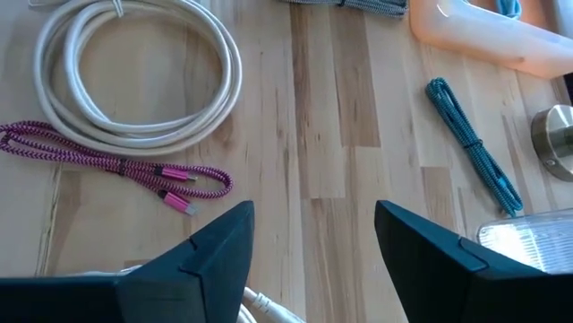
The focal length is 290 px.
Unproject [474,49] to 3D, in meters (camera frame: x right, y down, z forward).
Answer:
(0.224, -0.139, 0.351)

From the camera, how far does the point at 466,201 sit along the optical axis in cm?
31.0

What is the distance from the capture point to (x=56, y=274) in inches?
7.58

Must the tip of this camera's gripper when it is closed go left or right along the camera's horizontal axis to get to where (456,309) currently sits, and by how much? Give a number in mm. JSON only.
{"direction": "right", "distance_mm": 25}

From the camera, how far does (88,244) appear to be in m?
0.202

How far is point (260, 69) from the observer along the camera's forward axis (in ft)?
0.900

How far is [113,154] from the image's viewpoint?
0.707ft

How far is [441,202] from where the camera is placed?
0.300 m

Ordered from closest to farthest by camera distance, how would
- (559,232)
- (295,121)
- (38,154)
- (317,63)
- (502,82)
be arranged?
(38,154)
(295,121)
(317,63)
(559,232)
(502,82)

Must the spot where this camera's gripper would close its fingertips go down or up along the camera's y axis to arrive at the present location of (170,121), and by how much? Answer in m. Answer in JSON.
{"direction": "up", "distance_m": 0.053}

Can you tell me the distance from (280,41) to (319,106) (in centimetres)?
7.6

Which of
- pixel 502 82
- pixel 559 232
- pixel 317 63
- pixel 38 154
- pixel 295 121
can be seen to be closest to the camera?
pixel 38 154

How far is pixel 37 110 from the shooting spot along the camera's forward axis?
212mm

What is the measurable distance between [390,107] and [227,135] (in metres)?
0.176

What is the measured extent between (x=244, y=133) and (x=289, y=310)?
0.152 m

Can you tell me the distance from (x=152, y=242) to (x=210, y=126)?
10.0 cm

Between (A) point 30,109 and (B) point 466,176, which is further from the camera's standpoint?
(B) point 466,176

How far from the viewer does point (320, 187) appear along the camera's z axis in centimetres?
26.3

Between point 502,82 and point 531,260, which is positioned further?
point 502,82

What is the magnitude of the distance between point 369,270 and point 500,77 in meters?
0.313

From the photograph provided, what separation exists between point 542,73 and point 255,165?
41.4 cm

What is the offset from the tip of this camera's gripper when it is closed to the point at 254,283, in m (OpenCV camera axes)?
(-0.041, 0.077, 0.119)

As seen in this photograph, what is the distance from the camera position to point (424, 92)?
329 millimetres

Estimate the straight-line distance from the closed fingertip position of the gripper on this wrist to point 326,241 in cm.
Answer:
15.4

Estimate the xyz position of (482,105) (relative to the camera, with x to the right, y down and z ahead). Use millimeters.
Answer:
(233, -71, 352)

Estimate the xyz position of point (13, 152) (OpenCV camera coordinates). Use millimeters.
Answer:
(-195, -8, 200)

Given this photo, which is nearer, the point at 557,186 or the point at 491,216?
the point at 491,216
